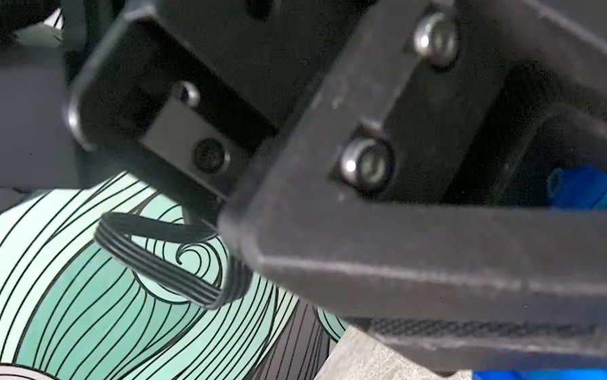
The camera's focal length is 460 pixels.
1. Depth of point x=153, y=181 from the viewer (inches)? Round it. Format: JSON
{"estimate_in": 3}
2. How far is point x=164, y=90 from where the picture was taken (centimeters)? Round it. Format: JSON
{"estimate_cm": 8}
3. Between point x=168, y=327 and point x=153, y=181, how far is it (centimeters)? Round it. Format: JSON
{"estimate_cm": 51}
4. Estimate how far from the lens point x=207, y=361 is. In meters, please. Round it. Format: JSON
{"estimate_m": 0.56}
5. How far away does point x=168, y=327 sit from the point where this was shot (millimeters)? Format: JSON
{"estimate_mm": 548}
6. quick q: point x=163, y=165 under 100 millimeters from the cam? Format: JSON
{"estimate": true}
